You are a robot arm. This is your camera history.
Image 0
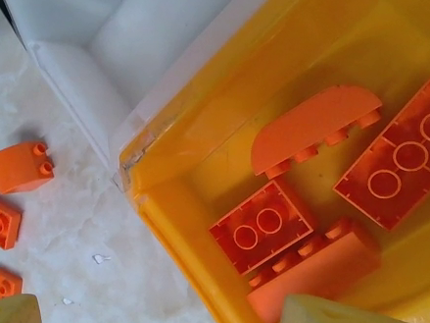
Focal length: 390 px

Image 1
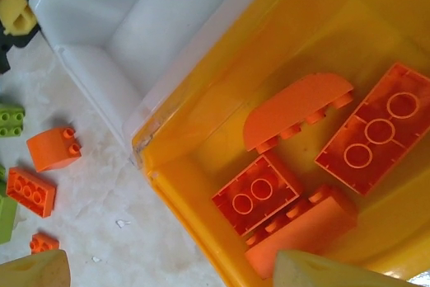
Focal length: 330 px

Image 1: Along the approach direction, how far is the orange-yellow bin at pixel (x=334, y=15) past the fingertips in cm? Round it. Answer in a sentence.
That'd be 13 centimetres.

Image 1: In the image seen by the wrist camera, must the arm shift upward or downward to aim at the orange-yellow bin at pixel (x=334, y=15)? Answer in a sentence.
The answer is up.

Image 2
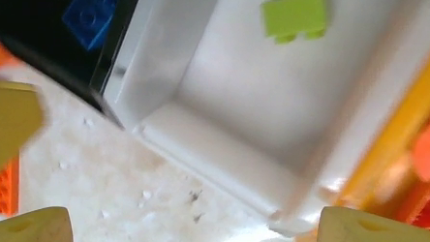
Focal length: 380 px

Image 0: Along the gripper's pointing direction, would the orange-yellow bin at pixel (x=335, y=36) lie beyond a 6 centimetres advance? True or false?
True

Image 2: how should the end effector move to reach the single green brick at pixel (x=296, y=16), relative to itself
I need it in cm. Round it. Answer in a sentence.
Travel 5 centimetres right, 2 centimetres up and 12 centimetres forward.

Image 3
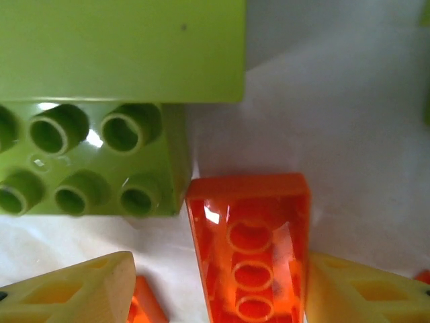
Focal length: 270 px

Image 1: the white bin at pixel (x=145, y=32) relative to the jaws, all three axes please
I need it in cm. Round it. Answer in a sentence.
Move 2 centimetres left, 4 centimetres up and 20 centimetres forward.

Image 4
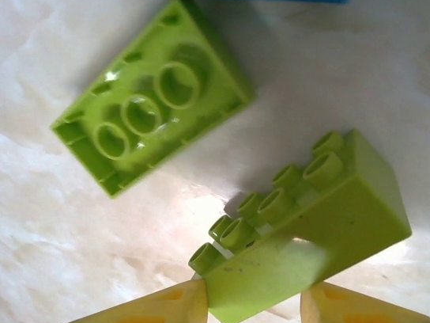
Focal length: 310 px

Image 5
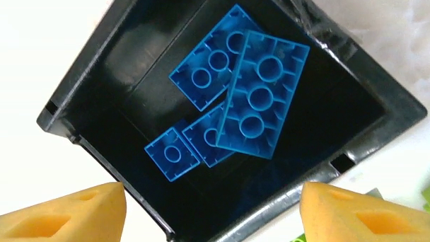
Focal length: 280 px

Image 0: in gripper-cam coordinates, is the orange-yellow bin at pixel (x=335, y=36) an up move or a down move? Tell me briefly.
Up, in the camera frame.

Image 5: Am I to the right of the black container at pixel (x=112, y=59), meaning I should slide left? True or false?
True

